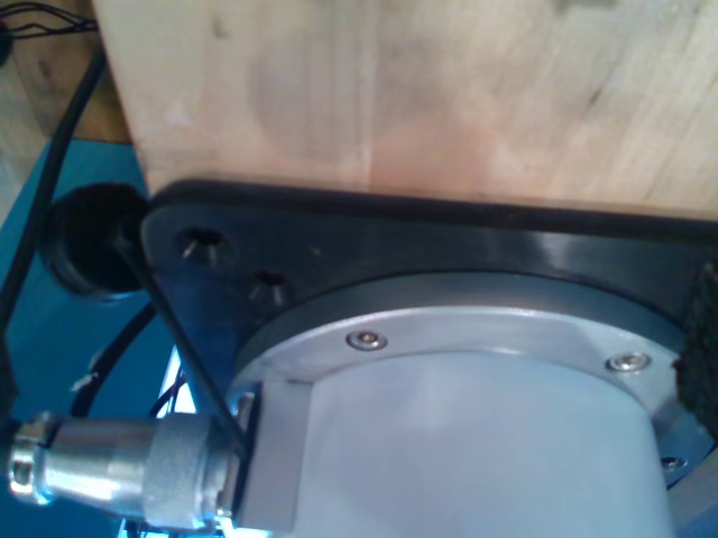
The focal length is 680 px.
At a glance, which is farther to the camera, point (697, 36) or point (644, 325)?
point (644, 325)

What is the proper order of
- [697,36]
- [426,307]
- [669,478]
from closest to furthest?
1. [697,36]
2. [426,307]
3. [669,478]

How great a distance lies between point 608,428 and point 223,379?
0.09 metres

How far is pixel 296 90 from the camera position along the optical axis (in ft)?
0.37

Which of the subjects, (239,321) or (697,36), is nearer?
(697,36)

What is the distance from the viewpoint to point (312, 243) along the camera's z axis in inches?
5.30

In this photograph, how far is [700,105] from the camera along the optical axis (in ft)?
0.36

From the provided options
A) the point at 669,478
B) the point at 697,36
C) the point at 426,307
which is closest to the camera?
the point at 697,36

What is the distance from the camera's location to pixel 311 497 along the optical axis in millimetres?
132

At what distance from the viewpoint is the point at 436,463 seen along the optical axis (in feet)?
0.41

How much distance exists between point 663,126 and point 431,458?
7.0 centimetres

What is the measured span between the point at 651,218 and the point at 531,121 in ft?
0.11

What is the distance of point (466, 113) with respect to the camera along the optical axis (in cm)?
11.5

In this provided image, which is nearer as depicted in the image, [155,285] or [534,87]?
[534,87]

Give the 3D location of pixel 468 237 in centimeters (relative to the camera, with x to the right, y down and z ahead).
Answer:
(2.1, -0.7, 12.9)

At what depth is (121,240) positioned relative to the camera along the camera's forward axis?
143 mm

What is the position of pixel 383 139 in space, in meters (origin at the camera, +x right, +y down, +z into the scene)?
(0.005, -0.024, 0.120)

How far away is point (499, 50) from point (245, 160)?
0.05m

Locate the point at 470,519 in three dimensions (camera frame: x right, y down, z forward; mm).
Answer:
(19, 42, 117)

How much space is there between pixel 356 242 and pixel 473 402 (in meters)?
0.04

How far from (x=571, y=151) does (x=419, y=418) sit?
0.184ft

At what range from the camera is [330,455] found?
13.4 centimetres

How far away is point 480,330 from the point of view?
5.36 inches
